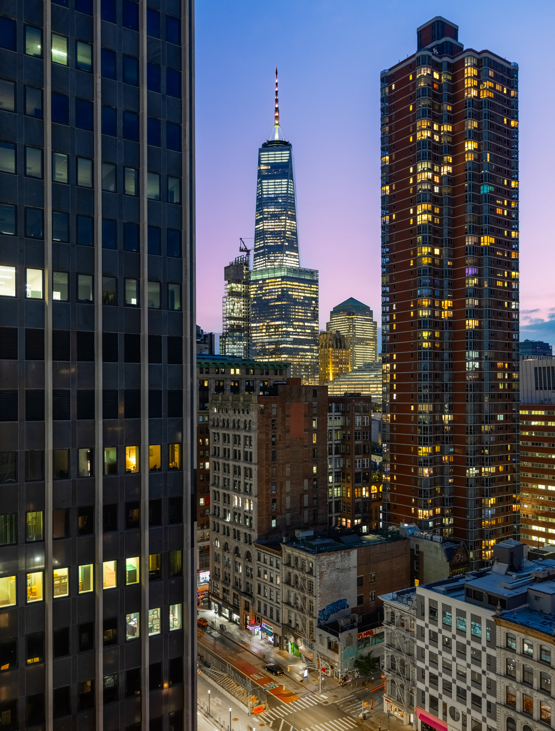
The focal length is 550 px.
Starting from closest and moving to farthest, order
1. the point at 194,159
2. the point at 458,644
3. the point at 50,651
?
the point at 50,651 → the point at 194,159 → the point at 458,644

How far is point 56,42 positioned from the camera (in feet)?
135

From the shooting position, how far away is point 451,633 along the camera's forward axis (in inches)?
2667

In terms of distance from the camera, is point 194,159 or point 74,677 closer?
point 74,677

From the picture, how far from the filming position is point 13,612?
38438mm

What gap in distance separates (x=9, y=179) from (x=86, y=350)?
13169 millimetres

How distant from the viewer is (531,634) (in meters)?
57.3

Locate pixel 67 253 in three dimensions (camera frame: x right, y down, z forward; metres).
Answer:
(-15.56, -8.34, 41.12)

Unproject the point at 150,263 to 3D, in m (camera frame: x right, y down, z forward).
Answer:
(-10.17, -8.17, 44.31)

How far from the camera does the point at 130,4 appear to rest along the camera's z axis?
4400 centimetres

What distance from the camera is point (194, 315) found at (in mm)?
47844

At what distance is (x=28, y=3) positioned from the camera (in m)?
40.1

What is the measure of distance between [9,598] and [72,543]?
522cm

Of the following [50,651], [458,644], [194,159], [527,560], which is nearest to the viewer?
[50,651]

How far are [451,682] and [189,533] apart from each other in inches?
1753

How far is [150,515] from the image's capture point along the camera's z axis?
143 feet

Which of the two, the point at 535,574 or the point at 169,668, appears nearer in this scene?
the point at 169,668

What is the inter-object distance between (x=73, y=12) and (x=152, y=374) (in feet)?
91.2

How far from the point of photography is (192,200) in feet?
155

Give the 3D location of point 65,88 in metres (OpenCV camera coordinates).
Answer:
(-15.77, -20.58, 41.22)

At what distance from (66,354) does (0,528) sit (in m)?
12.9

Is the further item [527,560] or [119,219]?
[527,560]

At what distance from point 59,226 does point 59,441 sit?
623 inches
